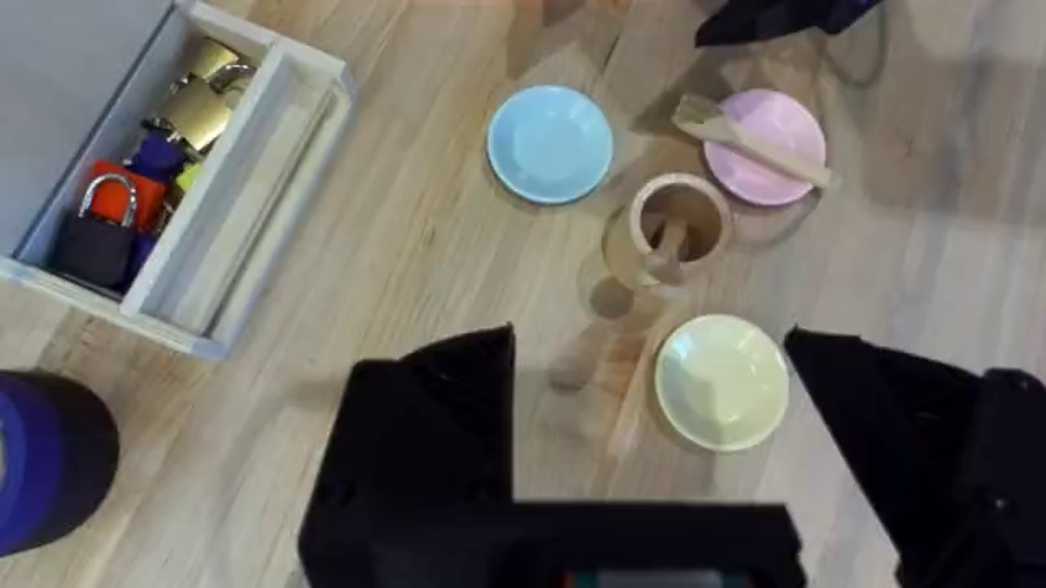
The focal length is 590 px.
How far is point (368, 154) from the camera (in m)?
0.38
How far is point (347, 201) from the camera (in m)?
0.37
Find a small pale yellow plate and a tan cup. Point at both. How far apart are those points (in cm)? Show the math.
Small pale yellow plate: at (721, 369), depth ≈ 35.6 cm
Tan cup: at (680, 196), depth ≈ 33.1 cm
Offset across the image ≈ 10.4 cm
Depth offset = 35.6 − 33.1 = 2.5 cm
Total distance = √(offset across the image² + depth offset²) = √(10.4² + 2.5²) = 10.7 cm
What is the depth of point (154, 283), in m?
0.31
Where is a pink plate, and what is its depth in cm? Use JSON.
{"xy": [768, 113], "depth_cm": 38.8}
